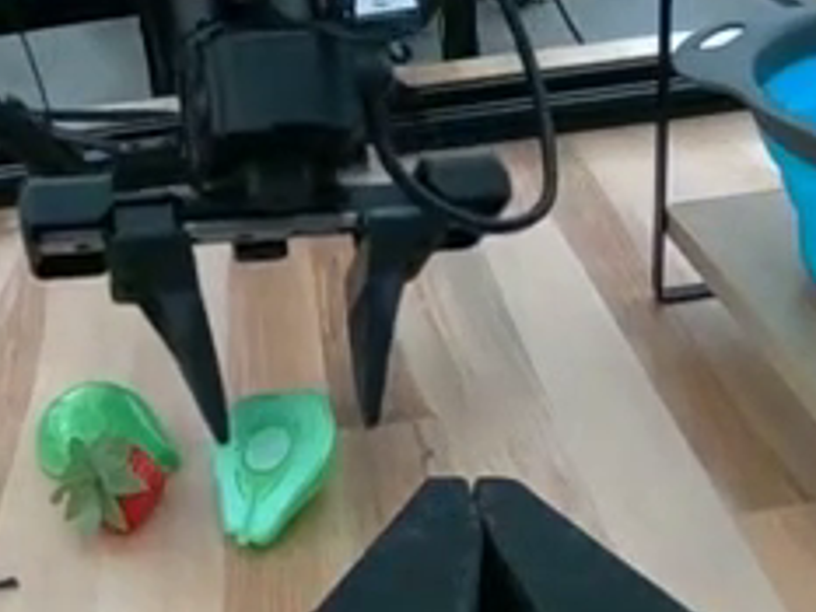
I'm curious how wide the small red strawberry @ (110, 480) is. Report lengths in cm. 4
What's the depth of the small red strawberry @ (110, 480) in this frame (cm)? 41
